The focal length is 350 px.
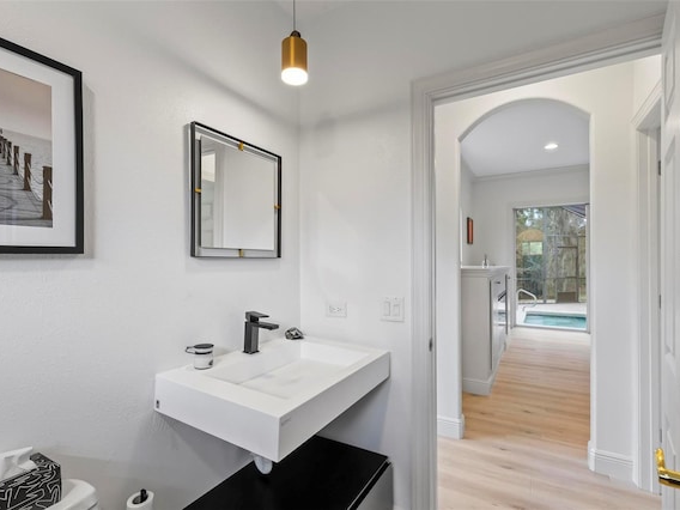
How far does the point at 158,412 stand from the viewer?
1.26 m

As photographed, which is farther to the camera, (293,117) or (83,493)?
(293,117)

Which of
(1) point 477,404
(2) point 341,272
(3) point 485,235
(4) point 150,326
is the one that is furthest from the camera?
(3) point 485,235

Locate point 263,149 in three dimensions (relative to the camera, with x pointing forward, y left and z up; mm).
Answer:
(1733, 375, 522)

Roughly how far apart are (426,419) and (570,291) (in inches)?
254

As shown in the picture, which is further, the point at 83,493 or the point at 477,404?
the point at 477,404

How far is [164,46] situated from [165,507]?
1690mm

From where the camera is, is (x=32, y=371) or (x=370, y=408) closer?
(x=32, y=371)

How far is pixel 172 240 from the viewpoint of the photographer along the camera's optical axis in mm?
1314

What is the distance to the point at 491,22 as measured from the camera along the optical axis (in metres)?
1.47

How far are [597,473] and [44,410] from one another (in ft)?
9.31

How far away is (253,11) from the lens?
1.70 metres

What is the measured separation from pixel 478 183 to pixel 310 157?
17.8 feet

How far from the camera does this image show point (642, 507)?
190 centimetres

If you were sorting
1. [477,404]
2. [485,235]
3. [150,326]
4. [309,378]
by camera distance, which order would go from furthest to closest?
1. [485,235]
2. [477,404]
3. [309,378]
4. [150,326]

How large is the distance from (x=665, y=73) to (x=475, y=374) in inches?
113

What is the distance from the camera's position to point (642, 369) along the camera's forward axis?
202cm

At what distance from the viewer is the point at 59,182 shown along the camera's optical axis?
98 centimetres

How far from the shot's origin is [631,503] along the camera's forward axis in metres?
1.93

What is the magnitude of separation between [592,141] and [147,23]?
8.25ft

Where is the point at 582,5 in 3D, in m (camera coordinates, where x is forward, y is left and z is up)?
(1.31, -0.90, 0.93)

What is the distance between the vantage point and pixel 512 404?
3.17 m

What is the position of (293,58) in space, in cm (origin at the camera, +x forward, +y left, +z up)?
(120, 16, 67)
